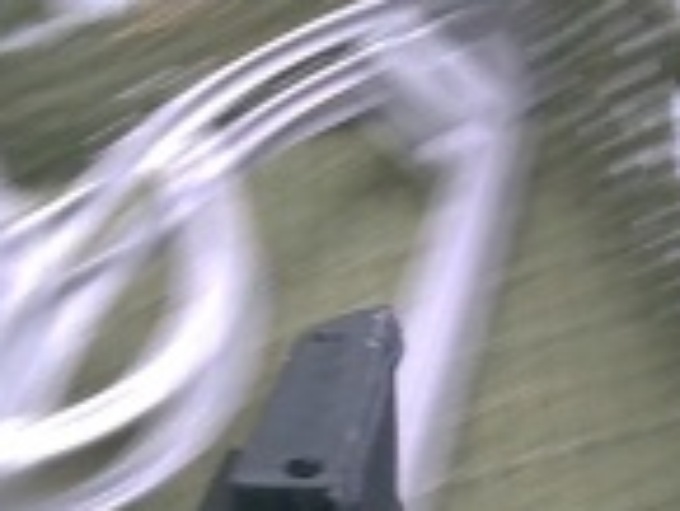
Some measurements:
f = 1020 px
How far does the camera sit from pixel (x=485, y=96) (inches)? Approximately 15.0 in.
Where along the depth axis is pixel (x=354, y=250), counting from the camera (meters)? I'd say 0.362 m.
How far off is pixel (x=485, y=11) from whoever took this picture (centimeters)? I'd say 38.5 cm.
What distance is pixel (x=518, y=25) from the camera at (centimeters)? Roughly 38.3 cm.
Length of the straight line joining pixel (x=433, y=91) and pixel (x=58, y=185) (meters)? About 0.148 m.
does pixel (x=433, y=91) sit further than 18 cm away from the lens Yes
